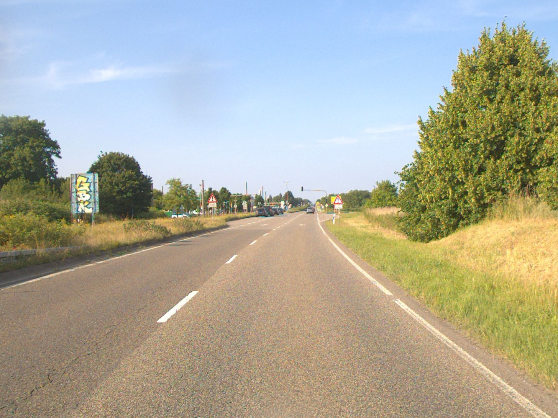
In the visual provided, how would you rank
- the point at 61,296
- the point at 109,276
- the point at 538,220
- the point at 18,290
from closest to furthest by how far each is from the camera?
1. the point at 61,296
2. the point at 18,290
3. the point at 109,276
4. the point at 538,220

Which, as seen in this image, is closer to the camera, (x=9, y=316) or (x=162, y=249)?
(x=9, y=316)

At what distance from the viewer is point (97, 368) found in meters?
5.89

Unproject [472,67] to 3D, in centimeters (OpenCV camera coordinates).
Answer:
(869, -603, 2746)

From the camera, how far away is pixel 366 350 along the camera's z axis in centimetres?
668

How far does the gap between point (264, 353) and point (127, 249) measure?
16193 millimetres

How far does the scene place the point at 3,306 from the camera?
948cm

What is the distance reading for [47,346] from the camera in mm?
6864

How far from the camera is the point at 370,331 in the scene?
25.4 feet

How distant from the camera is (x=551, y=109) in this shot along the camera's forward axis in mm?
24046

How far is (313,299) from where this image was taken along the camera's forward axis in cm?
1037

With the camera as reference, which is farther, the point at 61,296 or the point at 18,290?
the point at 18,290

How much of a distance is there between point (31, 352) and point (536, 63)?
78.5 ft

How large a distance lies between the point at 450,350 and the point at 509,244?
32.1ft

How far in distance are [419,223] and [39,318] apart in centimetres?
1961

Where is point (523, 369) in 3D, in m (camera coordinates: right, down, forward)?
(2.36, 1.48, 5.89)

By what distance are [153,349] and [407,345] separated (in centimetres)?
280

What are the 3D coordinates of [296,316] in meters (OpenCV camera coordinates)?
(0.24, 1.45, 8.71)

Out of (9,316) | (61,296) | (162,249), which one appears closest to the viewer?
(9,316)

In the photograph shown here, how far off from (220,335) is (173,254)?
12.8 metres

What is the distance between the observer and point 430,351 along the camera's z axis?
668cm

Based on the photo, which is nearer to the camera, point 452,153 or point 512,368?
point 512,368

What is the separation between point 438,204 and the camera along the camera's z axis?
26757 millimetres
